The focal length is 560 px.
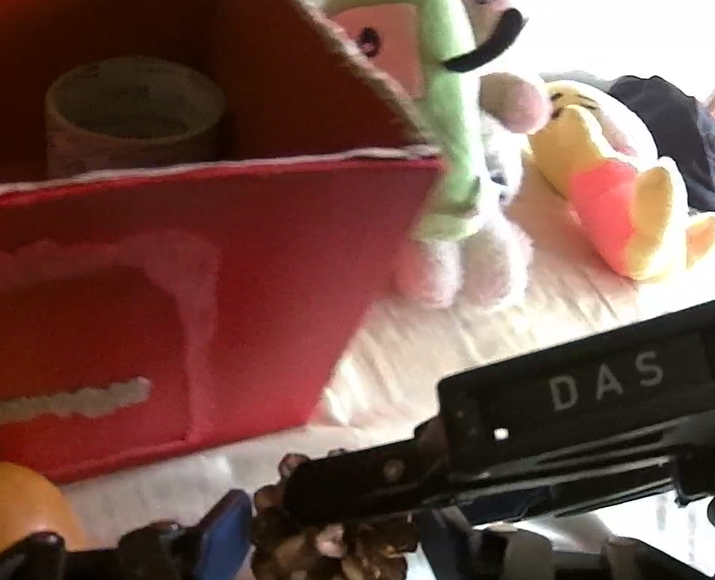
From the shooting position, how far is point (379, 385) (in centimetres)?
25.1

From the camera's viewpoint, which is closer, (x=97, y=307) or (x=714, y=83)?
(x=97, y=307)

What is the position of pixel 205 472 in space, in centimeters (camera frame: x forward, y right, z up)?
(19.6, -5.7, -6.8)

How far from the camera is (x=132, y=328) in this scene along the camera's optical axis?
0.130m

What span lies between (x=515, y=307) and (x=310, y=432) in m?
0.153

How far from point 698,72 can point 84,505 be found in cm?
153.5

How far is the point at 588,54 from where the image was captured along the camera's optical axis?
0.979m

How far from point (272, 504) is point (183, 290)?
66mm

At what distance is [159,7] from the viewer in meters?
0.240

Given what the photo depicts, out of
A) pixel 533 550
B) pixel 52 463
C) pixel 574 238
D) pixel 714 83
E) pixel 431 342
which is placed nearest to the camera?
pixel 533 550

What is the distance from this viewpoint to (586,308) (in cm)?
33.7

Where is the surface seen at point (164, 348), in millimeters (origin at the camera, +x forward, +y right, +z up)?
(143, -52, -15)

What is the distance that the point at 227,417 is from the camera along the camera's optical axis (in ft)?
0.614

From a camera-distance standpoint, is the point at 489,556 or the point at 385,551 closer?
the point at 489,556

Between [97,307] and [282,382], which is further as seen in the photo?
[282,382]

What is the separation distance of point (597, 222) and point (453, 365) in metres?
0.157

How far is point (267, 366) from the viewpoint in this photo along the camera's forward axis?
17.2cm

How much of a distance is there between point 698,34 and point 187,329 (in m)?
1.407

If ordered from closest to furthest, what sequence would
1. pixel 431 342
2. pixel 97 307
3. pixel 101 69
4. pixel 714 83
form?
pixel 97 307
pixel 101 69
pixel 431 342
pixel 714 83

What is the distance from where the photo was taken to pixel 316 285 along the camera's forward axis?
148 mm

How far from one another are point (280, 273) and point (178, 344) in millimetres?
35

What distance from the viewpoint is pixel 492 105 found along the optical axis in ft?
0.837

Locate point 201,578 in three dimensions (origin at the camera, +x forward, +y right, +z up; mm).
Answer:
(97, -31, -56)
